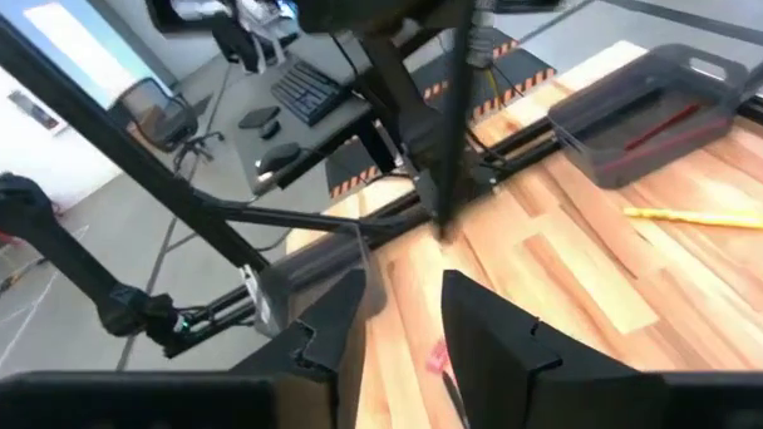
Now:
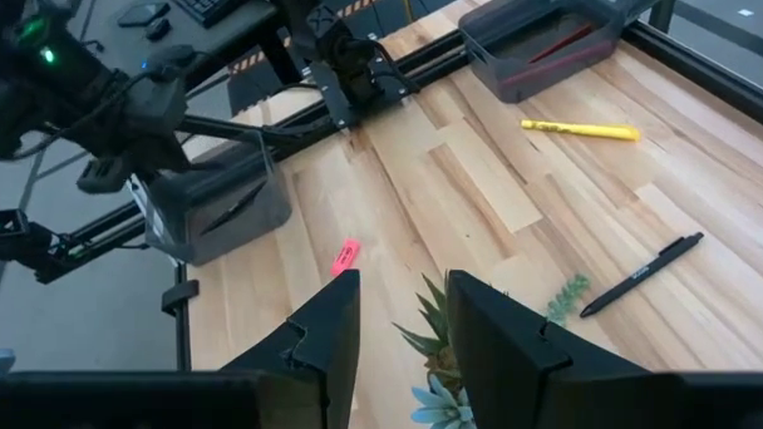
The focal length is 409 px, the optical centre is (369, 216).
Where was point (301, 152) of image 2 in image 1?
[395, 240]
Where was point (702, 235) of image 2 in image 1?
out of view
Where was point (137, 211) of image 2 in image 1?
[247, 294]
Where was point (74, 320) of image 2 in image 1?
hidden
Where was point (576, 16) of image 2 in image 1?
[681, 95]
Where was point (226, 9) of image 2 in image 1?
[327, 109]
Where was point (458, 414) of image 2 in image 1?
out of view
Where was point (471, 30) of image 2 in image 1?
[561, 116]
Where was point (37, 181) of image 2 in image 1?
[167, 252]
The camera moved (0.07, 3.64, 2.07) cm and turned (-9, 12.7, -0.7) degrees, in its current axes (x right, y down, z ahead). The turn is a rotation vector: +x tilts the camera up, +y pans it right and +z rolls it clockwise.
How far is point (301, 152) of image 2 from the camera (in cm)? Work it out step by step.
Same point in image 1: (395, 240)
Lens distortion: small
Without the rotation = (395, 240) rotated by (9, -12.7, 0.7) degrees = (304, 175)
Disparity in y = 175 - 152 = 23 px
Pixels from centre = 175 - 216 = -41 px
Depth = (focal length * move down - pixels from centre * move ahead) / disparity = (409 * 3.64 - (-41) * 2.07) / 23 = (1488.76 - (-84.87)) / 23 = 1573.63 / 23 = 68.4 cm
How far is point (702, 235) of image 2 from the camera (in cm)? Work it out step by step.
Same point in image 1: out of view, so can't triangulate
Depth: about 39.8 cm
